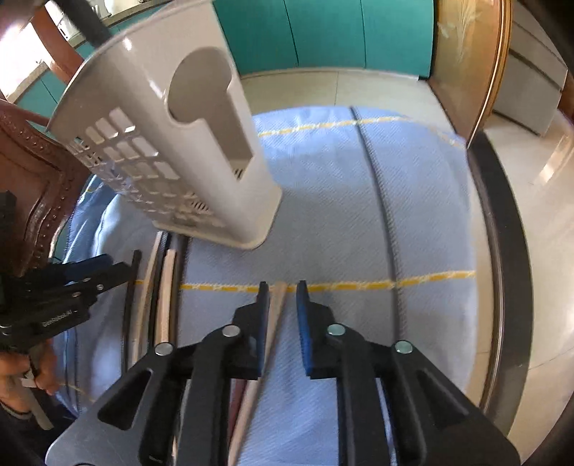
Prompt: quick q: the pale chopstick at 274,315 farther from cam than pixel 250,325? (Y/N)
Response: Y.

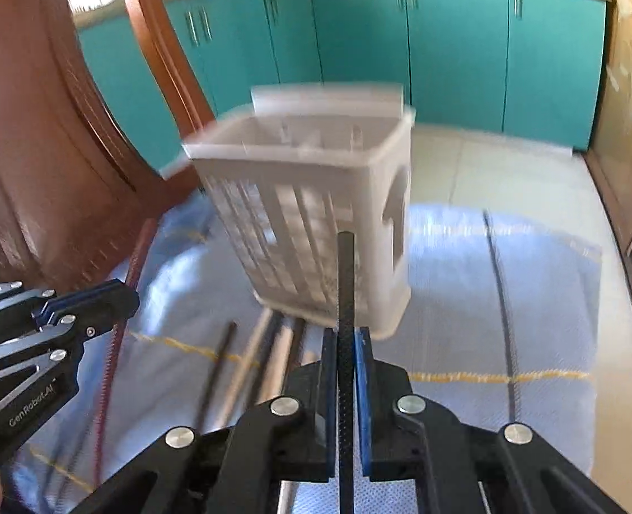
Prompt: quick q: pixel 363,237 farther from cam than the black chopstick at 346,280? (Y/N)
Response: Y.

